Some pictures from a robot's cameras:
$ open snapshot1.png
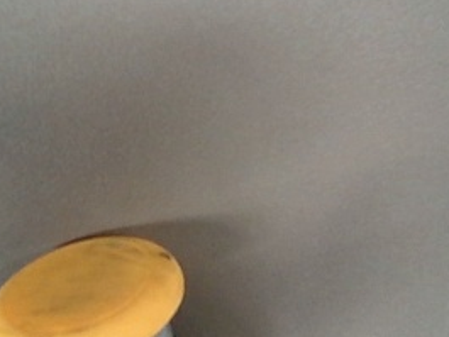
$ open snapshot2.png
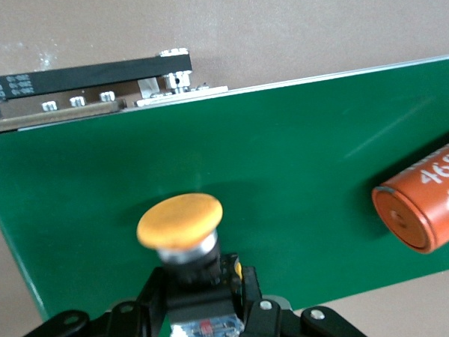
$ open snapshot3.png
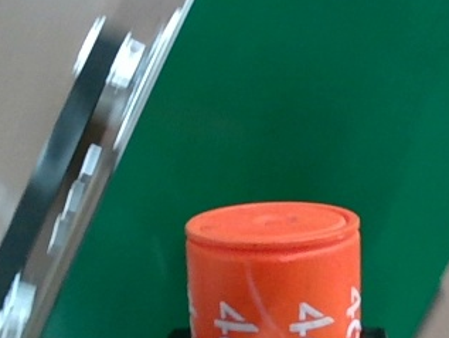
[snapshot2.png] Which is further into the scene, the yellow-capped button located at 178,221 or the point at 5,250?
the point at 5,250
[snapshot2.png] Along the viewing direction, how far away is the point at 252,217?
6.8 in
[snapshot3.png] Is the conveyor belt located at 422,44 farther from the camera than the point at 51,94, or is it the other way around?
the point at 51,94
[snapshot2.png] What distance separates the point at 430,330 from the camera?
13.0 in
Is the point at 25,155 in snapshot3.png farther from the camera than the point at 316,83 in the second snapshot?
yes
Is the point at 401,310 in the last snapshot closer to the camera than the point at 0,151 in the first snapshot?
no
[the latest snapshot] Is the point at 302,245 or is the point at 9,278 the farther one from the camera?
the point at 9,278
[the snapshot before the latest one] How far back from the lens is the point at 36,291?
6.6 in
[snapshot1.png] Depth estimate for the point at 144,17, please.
4.9 in
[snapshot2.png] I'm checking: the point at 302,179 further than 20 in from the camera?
no
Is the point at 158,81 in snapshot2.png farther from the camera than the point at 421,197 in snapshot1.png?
yes
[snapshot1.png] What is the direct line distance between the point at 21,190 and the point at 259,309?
2.4 in
